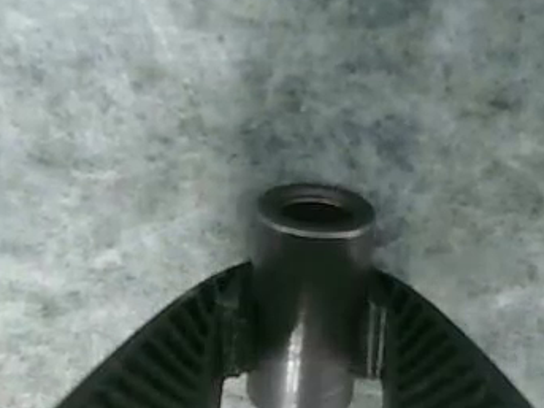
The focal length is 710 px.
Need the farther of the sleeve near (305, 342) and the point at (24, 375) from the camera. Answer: The point at (24, 375).
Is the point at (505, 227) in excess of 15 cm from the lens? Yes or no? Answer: No.
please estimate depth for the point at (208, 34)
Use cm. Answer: 11.0 cm.
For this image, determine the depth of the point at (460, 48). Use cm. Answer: 10.5 cm.
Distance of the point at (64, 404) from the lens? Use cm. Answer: 9.4 cm.
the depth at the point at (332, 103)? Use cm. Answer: 11.2 cm.
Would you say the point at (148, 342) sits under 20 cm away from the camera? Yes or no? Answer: Yes.
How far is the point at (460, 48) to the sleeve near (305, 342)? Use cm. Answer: 5.1 cm.
